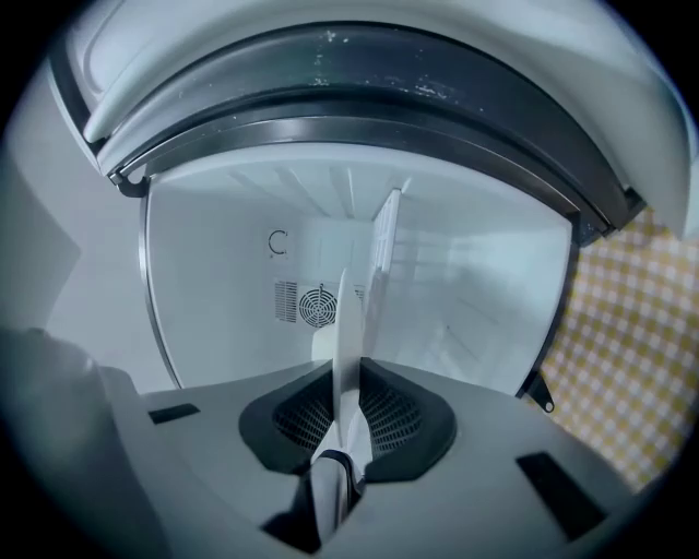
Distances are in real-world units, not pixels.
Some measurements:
Input: How much is the distance from the spot at (x=277, y=199) to the spot at (x=348, y=145)? Round it. Don't use digits.
Output: Thirteen centimetres.
Input: What's the camera's distance to the spot at (x=348, y=145)? Round it. Don't use digits.
Output: Eight centimetres.
Input: Pick the nearer of the spot at (x=452, y=296) and the spot at (x=213, y=296).
Output: The spot at (x=213, y=296).
Input: please estimate depth for the spot at (x=277, y=199)
Round it. Don't use digits.
Output: Seventeen centimetres.
Input: Compute the depth of the spot at (x=425, y=306) in camera coordinates. Round it. Don't use digits.
Output: Thirty-one centimetres.
Input: Can you measure the spot at (x=213, y=296) to the spot at (x=452, y=296)? Round it. Don't use digits.
Output: Forty centimetres.
Input: Depth reading at the spot at (x=289, y=247)? Round it. Don't use digits.
Output: Thirty centimetres.
